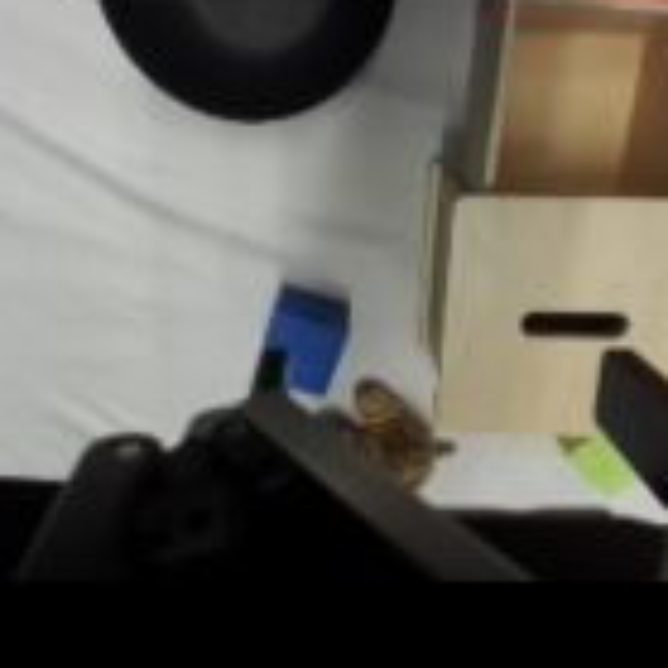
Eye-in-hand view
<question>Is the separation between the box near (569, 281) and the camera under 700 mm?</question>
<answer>yep</answer>
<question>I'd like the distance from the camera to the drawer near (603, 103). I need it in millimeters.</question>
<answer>381 mm from the camera.</answer>
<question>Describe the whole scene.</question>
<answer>A dark gripper reaches in over a surface covered with a wrinkled white cloth. On the cloth are a blue block, a brown striped toy that looks like an animal, something bright green and a light wooden box with a slot-shaped handle hole. Part of a round black object shows at the top.</answer>
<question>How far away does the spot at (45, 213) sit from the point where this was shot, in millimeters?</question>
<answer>Estimated at 440 mm.</answer>
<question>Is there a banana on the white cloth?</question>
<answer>No, there is no banana in view.</answer>
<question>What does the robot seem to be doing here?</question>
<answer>It seems to be reaching toward the small objects beside the wooden box, perhaps to pick one up.</answer>
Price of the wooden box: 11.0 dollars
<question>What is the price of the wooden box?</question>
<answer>11.0 dollars</answer>
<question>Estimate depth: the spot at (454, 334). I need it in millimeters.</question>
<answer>The camera is 350 mm from the spot at (454, 334).</answer>
